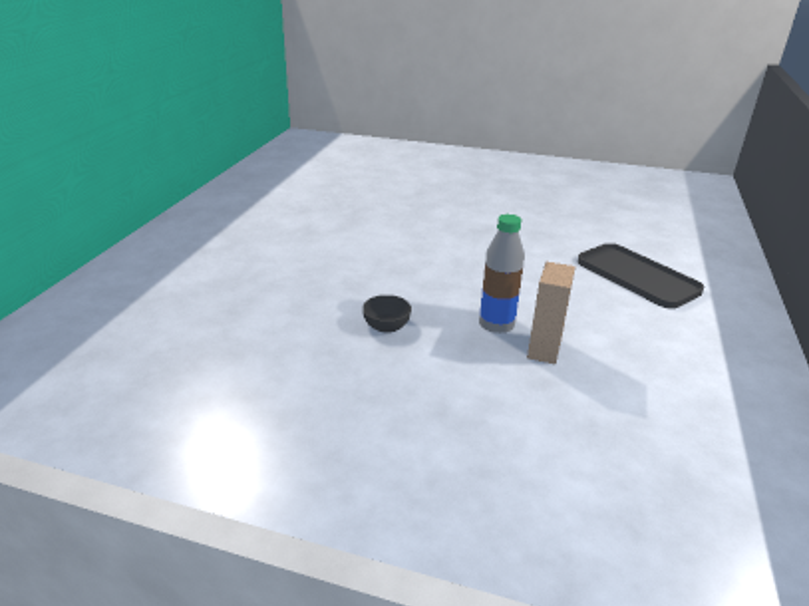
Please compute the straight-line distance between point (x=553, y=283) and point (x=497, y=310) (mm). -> 113 millimeters.
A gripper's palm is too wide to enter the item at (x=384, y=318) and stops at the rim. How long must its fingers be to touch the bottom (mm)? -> 26 millimeters.
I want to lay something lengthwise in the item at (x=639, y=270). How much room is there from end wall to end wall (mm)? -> 179 millimeters.
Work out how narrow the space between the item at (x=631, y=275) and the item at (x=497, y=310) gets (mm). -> 208 millimeters.
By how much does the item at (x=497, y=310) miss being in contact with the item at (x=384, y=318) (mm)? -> 98 millimeters.
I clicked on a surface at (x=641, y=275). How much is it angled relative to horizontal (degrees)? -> 2°.
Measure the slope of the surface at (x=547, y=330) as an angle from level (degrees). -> 90°.
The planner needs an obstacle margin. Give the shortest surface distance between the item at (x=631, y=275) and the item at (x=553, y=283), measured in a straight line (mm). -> 190 millimeters.
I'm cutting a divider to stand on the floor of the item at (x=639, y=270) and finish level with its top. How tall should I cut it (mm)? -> 9 millimeters.
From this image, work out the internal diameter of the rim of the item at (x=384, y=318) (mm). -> 64 millimeters.
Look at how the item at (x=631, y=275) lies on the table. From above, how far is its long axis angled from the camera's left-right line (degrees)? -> 53°.
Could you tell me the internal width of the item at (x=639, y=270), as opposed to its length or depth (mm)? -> 89 millimeters.
